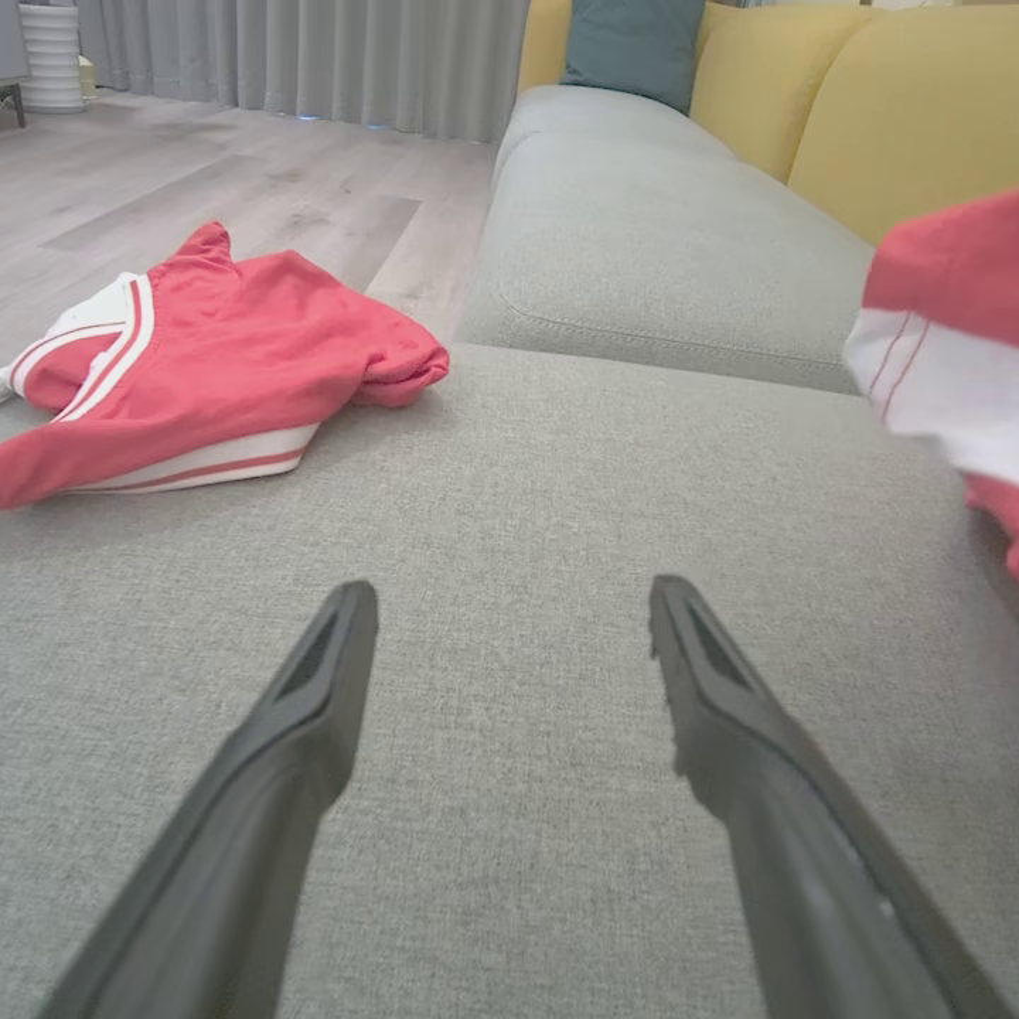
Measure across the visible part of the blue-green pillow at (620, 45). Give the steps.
Physical span ≈ 43.9 cm
Edge pixels: (567, 38), (693, 56)
Span in pixels = √((693 - 567)² + (56 - 38)²) = 127 px
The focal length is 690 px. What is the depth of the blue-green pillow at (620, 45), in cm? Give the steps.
Depth = focal length · physical span / span in pixels = 690 · 43.9 / 127 = 238.5 cm
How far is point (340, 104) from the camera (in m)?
3.312
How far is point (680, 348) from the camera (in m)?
0.618
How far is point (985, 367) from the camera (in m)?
0.163
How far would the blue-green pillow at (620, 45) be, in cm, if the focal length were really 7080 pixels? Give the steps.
Depth = focal length · physical span / span in pixels = 7080 · 43.9 / 127 = 2447.3 cm
